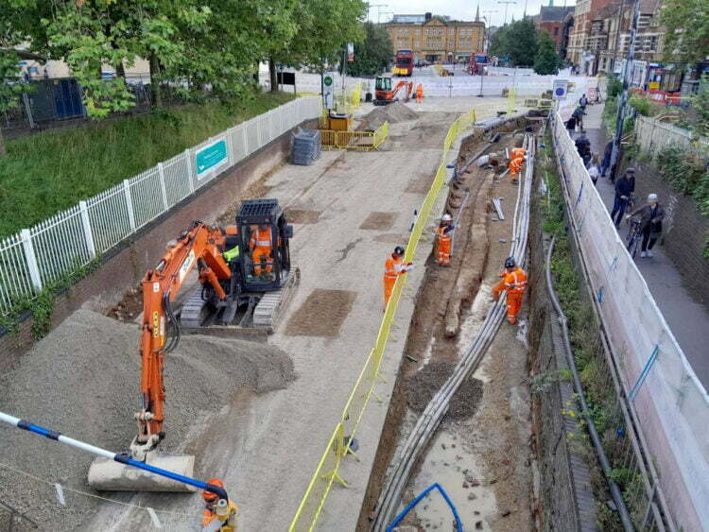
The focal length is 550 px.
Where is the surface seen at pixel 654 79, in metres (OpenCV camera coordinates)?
(28.04, -17.40, 51.84)

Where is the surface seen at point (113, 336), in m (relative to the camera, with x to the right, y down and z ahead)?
(-3.95, 1.16, 9.11)

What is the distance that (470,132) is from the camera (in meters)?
31.2

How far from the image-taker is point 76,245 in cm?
1091

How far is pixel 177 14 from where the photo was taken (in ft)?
42.2

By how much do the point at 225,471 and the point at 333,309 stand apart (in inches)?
195

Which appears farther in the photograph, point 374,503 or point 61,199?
point 61,199

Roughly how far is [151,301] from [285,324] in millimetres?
5028

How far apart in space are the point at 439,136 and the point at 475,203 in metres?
10.1

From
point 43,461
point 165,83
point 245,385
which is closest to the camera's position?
point 43,461

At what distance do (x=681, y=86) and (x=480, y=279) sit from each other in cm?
3559

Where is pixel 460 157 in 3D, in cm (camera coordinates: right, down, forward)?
(525, -537, 2741)

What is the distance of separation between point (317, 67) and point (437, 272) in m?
21.5

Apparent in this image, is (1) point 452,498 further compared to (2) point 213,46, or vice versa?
(2) point 213,46

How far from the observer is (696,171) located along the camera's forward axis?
1279cm

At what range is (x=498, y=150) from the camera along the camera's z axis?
29938 millimetres

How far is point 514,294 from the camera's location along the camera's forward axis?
12344 mm

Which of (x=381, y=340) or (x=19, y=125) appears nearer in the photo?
(x=381, y=340)

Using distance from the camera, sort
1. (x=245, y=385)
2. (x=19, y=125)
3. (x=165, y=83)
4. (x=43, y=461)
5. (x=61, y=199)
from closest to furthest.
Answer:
(x=43, y=461) < (x=245, y=385) < (x=61, y=199) < (x=19, y=125) < (x=165, y=83)

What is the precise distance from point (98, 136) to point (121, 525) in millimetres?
12209

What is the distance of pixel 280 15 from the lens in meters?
16.8

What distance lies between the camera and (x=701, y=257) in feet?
36.3

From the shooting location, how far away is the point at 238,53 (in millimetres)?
16859
